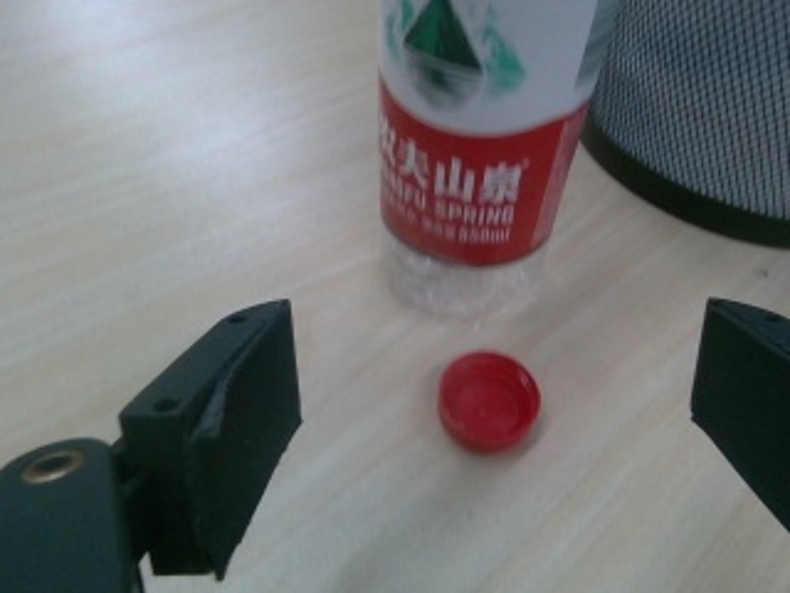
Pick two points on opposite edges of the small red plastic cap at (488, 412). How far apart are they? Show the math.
Actual span ≈ 3.3 cm
Edge pixels: (488, 352), (488, 453)
Apparent span = 453 - 352 = 101 px
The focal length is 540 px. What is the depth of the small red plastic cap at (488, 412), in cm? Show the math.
Distance from the camera = focal length * actual span / apparent span = 540 * 3.3 / 101 = 17.6 cm
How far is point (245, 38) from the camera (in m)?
0.331
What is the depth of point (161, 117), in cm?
27.0
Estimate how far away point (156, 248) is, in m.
0.214
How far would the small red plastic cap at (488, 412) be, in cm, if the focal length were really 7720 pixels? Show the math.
Distance from the camera = focal length * actual span / apparent span = 7720 * 3.3 / 101 = 252.2 cm
